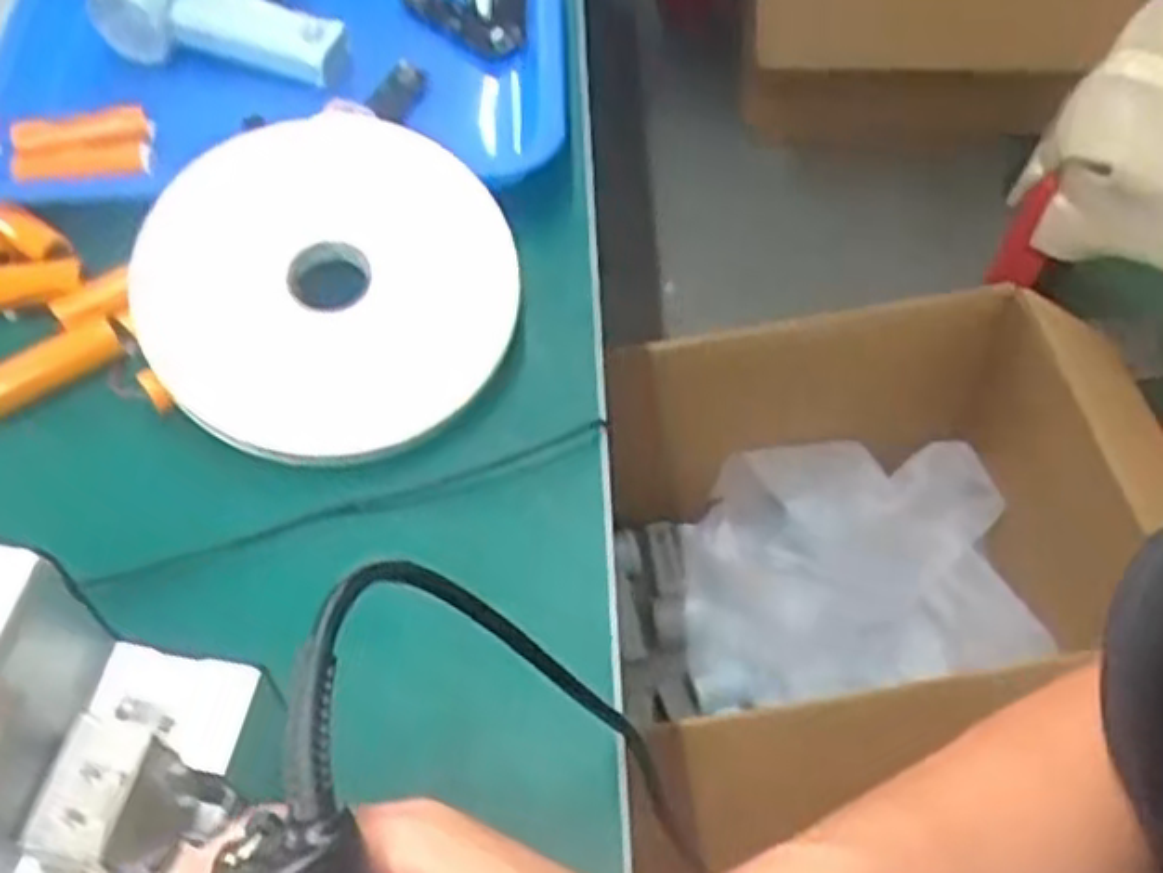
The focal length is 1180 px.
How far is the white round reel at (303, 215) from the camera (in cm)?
57.0
